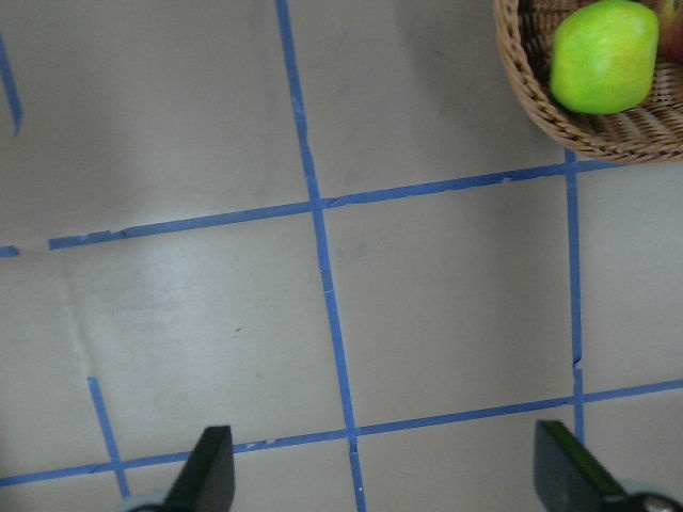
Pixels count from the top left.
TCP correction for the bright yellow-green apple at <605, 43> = 18.7 centimetres to the right / 20.0 centimetres up
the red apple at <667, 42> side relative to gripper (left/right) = right
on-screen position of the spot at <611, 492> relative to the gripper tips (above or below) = below
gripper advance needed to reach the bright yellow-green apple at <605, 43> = 23.2 centimetres
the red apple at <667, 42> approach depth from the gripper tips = 24.6 centimetres
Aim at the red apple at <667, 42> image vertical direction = up
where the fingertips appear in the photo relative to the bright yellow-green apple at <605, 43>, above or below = below
